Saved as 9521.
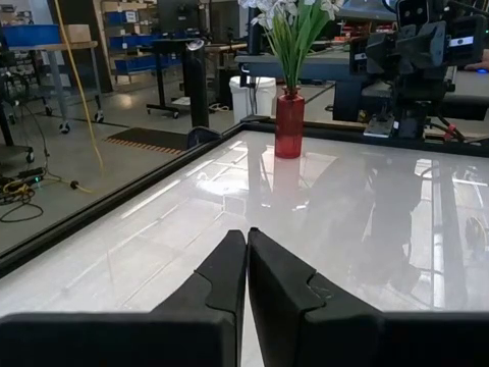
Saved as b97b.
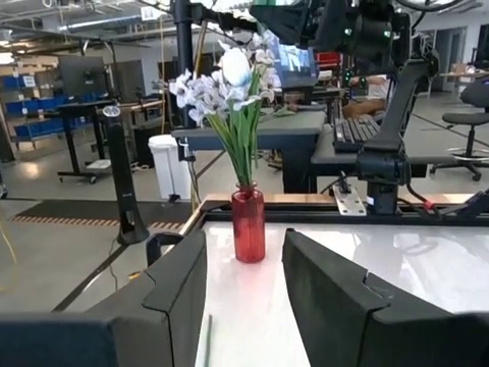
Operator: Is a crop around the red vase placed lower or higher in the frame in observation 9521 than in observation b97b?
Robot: Higher.
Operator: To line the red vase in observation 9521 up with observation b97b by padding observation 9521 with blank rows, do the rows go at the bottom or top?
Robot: Top.
